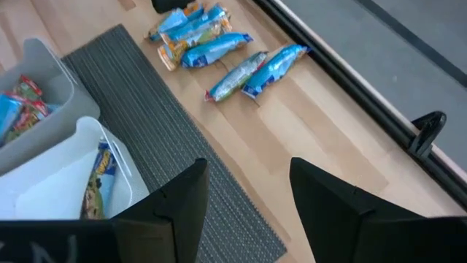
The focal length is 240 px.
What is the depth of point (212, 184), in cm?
35.0
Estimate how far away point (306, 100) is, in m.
0.39
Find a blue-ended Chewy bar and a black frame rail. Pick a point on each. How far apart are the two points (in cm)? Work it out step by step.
Blue-ended Chewy bar: at (278, 66), depth ~ 38.1 cm
Black frame rail: at (414, 142), depth ~ 33.3 cm
Gap across the image ~ 21.9 cm
Depth gap = 38.1 - 33.3 = 4.8 cm
Straight-line distance = sqrt(gap across the image**2 + depth gap**2) = sqrt(21.9**2 + 4.8**2) = 22.4 cm
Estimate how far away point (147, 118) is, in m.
0.39
